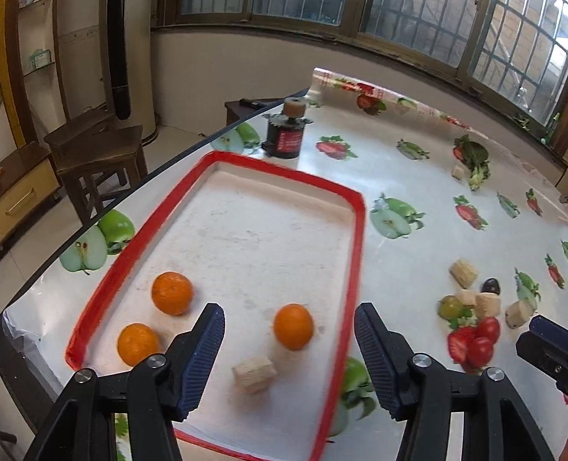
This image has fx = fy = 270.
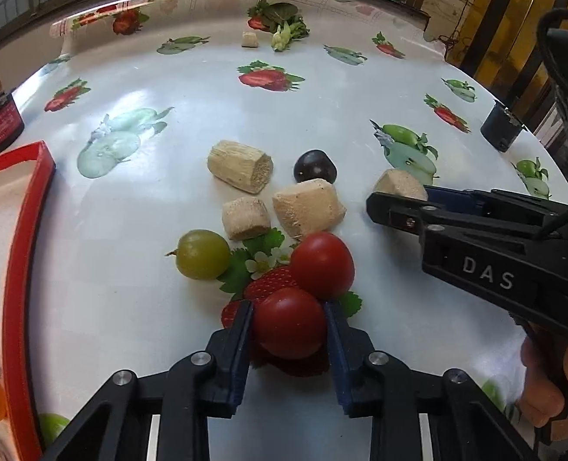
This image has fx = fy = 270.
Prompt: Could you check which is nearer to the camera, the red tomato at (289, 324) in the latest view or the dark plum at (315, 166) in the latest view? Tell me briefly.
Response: The red tomato is closest.

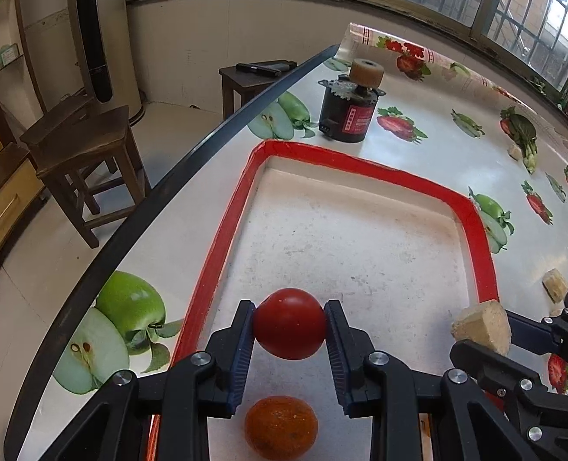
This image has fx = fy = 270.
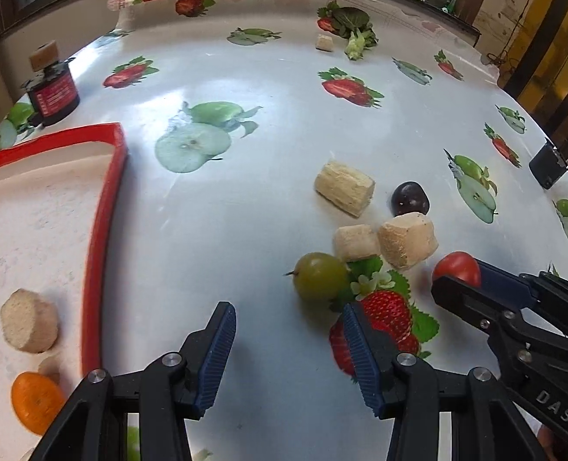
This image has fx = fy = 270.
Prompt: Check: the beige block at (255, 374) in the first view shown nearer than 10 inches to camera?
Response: Yep.

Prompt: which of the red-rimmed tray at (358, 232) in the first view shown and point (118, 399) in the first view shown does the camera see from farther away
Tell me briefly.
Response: The red-rimmed tray at (358, 232) in the first view shown is further.

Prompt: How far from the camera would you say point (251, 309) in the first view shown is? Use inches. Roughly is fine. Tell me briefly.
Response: Point (251, 309) in the first view shown sits about 9 inches away.

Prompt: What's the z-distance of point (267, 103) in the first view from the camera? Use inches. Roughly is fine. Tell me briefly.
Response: It's 49 inches away.

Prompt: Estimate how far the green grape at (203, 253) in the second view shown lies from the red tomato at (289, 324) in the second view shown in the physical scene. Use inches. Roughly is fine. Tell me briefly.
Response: Roughly 2 inches.

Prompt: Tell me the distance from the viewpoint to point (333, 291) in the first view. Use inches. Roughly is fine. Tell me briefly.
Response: The depth is 10 inches.

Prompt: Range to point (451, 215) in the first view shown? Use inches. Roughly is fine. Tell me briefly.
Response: The depth is 15 inches.

